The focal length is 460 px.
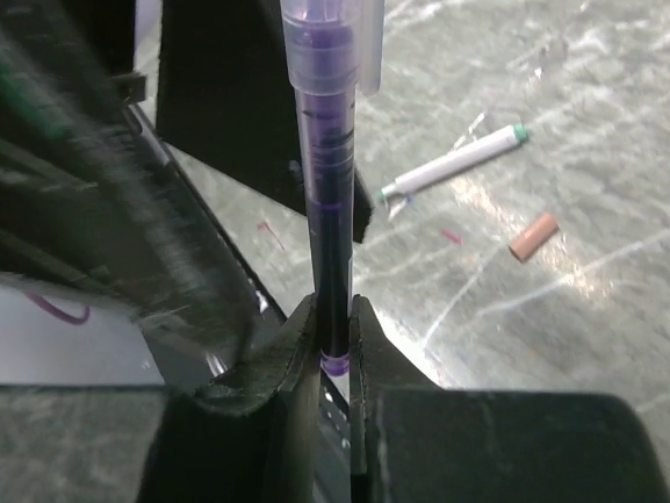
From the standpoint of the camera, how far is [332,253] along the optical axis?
0.336ft

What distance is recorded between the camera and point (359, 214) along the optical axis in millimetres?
127

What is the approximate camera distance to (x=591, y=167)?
0.893 feet

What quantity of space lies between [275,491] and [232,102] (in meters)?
0.104

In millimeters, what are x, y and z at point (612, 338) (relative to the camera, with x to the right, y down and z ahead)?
(150, 47, 239)

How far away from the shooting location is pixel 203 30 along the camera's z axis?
12.4 centimetres

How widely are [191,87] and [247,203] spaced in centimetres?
28.9

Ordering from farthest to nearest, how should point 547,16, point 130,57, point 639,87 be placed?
point 547,16
point 639,87
point 130,57

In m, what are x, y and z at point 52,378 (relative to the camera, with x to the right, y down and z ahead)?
(-0.297, 0.133, 0.488)

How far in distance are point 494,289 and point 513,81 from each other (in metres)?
0.152

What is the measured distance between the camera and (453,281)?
0.296 m

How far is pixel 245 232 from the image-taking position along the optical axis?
0.411 meters

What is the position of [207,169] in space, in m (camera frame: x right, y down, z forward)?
(-0.130, -0.084, 0.470)

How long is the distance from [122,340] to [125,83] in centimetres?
36.1

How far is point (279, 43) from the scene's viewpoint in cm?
11.7

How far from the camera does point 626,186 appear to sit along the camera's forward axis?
0.849 feet

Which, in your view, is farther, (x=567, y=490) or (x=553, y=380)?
(x=553, y=380)

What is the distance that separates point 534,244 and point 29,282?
256mm

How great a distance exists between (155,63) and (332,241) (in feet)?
1.958

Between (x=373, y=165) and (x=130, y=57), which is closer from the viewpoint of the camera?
(x=130, y=57)

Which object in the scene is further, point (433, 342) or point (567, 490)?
point (433, 342)

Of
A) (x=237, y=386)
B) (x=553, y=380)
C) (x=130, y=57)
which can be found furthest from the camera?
(x=553, y=380)

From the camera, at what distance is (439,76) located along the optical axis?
353 millimetres
